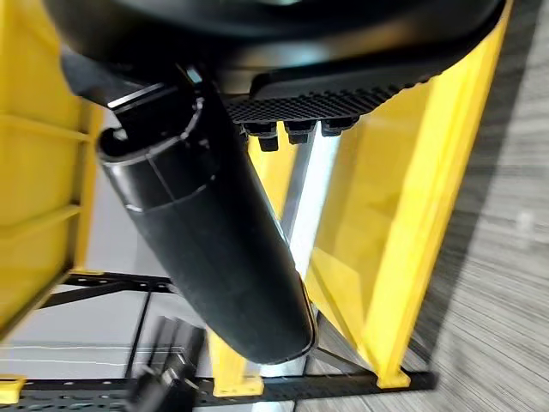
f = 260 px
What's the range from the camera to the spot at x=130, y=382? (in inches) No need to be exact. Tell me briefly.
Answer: Estimated at 19 in.
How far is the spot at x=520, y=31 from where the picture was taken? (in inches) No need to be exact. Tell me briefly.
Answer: Roughly 24 in from the viewpoint.
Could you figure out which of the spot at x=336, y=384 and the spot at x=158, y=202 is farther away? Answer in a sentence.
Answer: It would be the spot at x=336, y=384.
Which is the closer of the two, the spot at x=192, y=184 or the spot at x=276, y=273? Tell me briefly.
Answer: Closer: the spot at x=192, y=184
